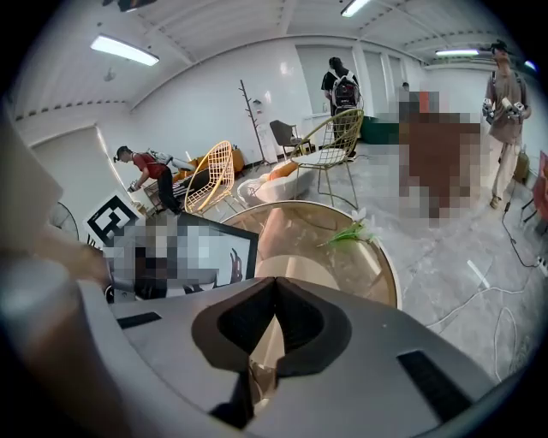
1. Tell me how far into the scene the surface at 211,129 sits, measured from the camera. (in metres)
From where the picture was taken, the surface at 211,129 is about 2.44 m away.
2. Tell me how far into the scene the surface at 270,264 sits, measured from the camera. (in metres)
From where the picture was taken, the surface at 270,264 is about 0.60 m away.
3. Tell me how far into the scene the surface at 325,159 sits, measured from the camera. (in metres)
From where the picture was taken, the surface at 325,159 is about 0.77 m away.
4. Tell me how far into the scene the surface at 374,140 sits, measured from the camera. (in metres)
From where the picture was taken, the surface at 374,140 is about 2.32 m away.
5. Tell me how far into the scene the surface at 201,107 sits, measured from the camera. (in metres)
From where the picture was taken, the surface at 201,107 is about 2.12 m away.
